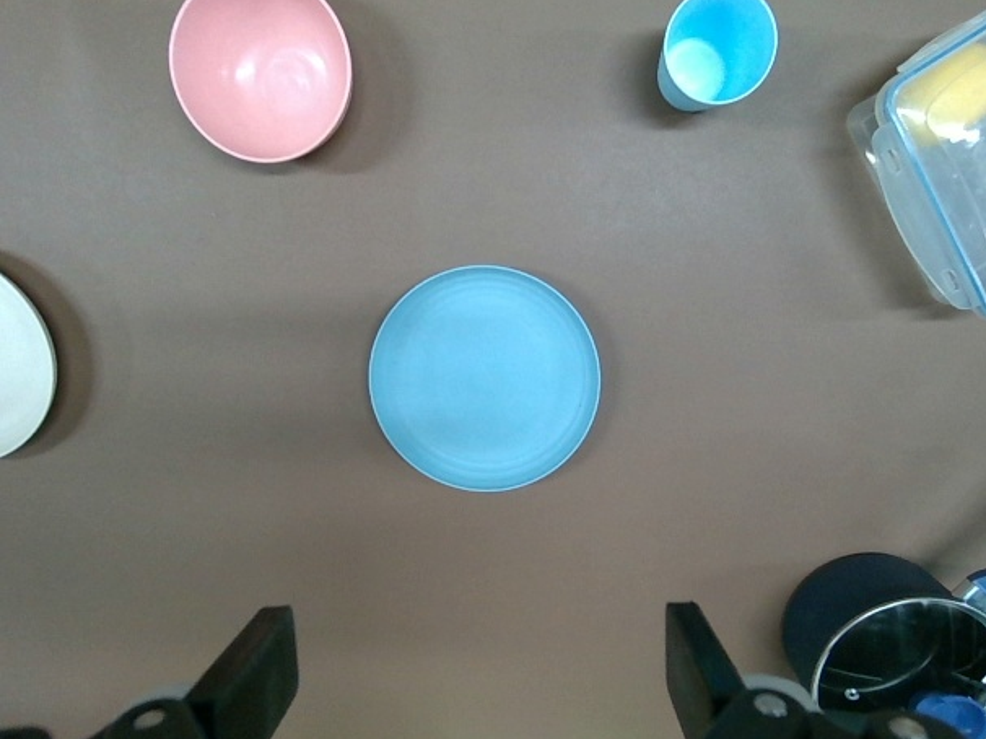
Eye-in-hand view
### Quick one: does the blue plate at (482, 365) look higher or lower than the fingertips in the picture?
higher

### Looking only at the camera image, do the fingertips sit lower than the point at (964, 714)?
no

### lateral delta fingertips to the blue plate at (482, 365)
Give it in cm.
2.3 left

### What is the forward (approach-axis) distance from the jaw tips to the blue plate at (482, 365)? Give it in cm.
40.9

